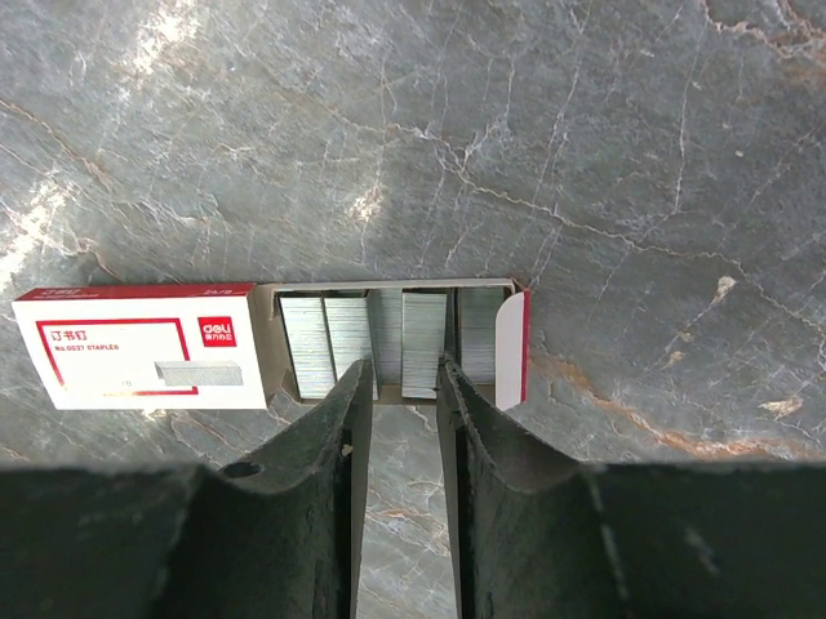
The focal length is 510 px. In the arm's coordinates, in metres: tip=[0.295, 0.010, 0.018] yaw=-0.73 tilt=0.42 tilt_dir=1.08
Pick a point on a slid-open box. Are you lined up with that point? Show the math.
Slid-open box: at (187, 344)
Going straight down, the gripper lands at: (406, 356)
Gap right in the image ≈ -0.063 m
Gap up in the image ≈ 0.008 m
Image right, in the arm's axes = (cos(yaw), sin(yaw)) = (cos(-0.73), sin(-0.73)) = (0.745, -0.667)
Image up, in the arm's axes = (-sin(yaw), cos(yaw)) = (0.667, 0.745)
Move = gap right * image right + gap up * image up = -0.063 * (0.745, -0.667) + 0.008 * (0.667, 0.745) = (-0.042, 0.048) m
New position = tip + move = (0.295, 0.010) + (-0.042, 0.048) = (0.253, 0.058) m
Length of the move = sqrt((-0.042)^2 + 0.048^2) = 0.064 m
Lined up (within 0.02 m)? 0.064 >= 0.02, so no
